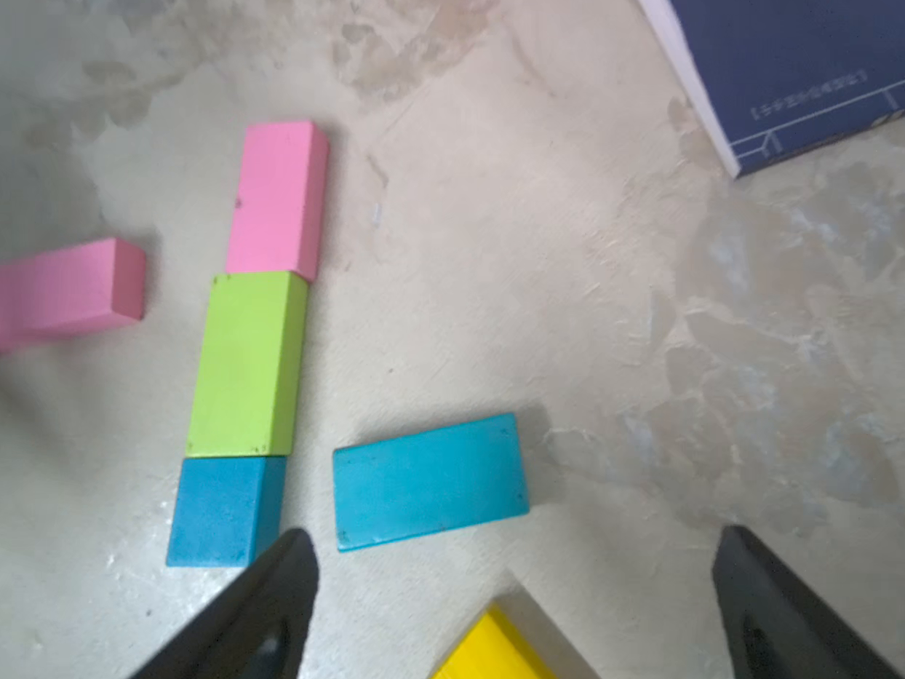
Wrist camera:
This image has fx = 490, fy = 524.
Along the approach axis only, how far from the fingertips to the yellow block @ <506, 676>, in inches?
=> 0.7 in
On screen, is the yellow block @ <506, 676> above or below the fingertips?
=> Below
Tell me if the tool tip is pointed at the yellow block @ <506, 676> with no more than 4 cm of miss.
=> Nope
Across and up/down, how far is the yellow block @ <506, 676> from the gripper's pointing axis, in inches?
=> Left: 0.1 in, then down: 2.8 in
